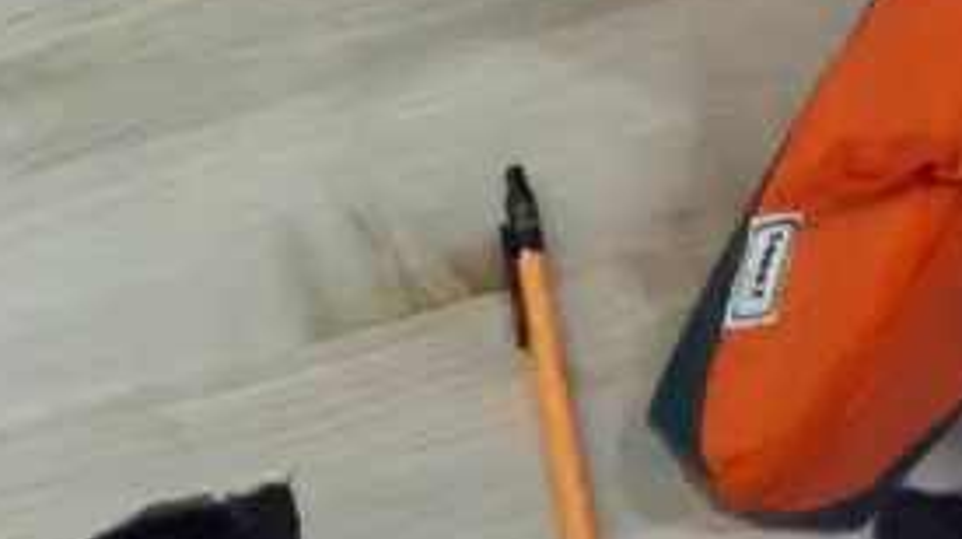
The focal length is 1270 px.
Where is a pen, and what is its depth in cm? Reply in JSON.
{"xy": [519, 208], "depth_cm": 43.6}
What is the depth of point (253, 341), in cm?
44.2
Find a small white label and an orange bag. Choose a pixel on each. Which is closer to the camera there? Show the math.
Small white label: at (753, 306), depth ≈ 38.7 cm
Orange bag: at (925, 225), depth ≈ 33.8 cm
Depths: 33.8 < 38.7
Closer to the camera: orange bag
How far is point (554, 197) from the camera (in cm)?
44.6
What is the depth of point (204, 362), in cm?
44.1
